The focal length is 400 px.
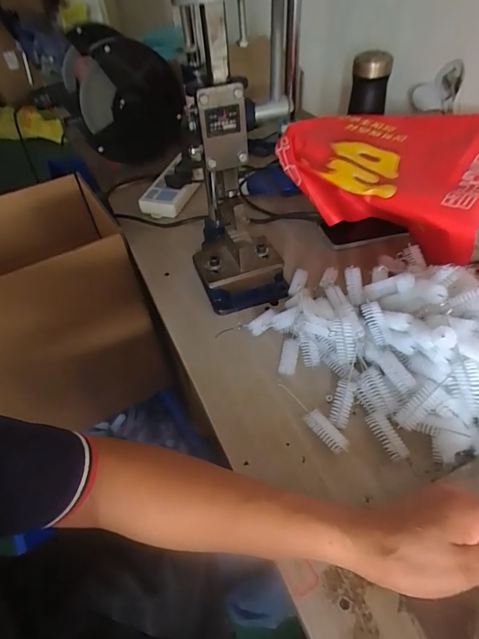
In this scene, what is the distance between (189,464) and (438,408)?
0.243m

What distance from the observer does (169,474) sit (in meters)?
0.354

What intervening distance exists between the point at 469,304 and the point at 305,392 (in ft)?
0.649

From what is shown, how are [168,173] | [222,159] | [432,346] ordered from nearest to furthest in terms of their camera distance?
1. [432,346]
2. [222,159]
3. [168,173]

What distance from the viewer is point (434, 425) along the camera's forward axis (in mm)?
391

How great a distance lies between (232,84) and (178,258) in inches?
12.63

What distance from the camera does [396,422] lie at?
0.393 metres

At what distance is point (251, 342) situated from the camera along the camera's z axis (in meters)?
0.531

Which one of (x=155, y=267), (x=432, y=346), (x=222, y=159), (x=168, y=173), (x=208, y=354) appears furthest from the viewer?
(x=168, y=173)

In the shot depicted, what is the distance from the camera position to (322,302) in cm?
50.9

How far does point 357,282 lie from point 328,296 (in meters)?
0.044

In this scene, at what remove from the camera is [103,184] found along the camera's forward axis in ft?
2.954

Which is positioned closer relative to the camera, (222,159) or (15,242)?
(222,159)

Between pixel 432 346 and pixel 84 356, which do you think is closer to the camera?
pixel 432 346

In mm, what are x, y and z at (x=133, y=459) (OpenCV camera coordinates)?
(-96, 127, 360)

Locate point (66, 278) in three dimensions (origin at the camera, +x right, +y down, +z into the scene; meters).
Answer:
(-0.303, -0.072, 0.695)

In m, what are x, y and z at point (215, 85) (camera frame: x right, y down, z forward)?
(-0.025, -0.249, 0.423)

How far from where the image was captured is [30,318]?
2.314 feet

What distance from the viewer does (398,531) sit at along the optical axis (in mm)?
290

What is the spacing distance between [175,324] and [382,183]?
377 millimetres

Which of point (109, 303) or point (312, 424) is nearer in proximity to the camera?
point (312, 424)

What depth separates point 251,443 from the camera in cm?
43.4

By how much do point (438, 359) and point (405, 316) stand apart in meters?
0.063
